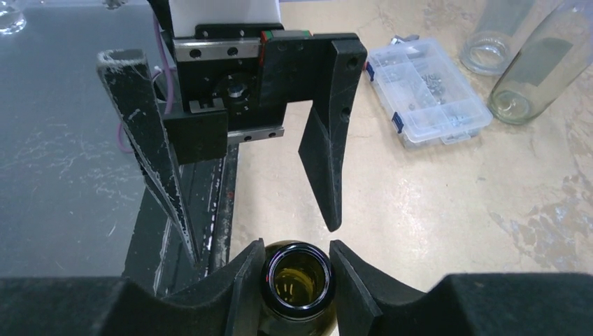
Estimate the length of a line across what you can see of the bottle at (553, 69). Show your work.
Real size ≈ 8.2 cm
Edge pixels: (526, 42), (569, 84)
Apparent size = √((569 - 526)² + (84 - 42)²) = 60 px
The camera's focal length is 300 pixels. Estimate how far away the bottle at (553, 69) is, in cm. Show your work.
Depth = focal length × real size / apparent size = 300 × 8.2 / 60 = 41.0 cm
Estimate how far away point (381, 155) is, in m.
0.48
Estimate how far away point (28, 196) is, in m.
0.46
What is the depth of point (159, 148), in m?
0.16
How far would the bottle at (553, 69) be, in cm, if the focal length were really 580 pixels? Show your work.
Depth = focal length × real size / apparent size = 580 × 8.2 / 60 = 79.3 cm
